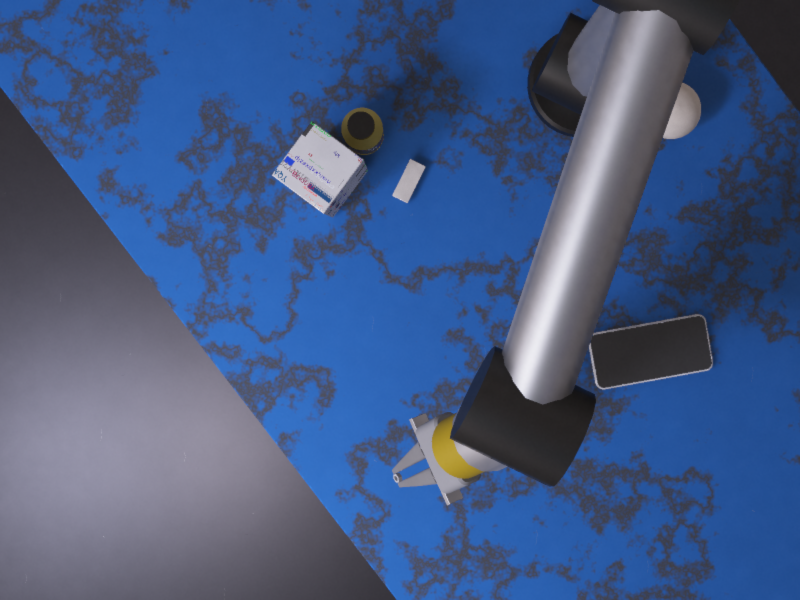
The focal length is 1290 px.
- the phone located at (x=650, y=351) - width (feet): 0.2
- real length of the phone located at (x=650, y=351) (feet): 0.5
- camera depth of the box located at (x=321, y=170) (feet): 4.4
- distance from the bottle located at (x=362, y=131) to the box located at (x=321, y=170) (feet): 0.3
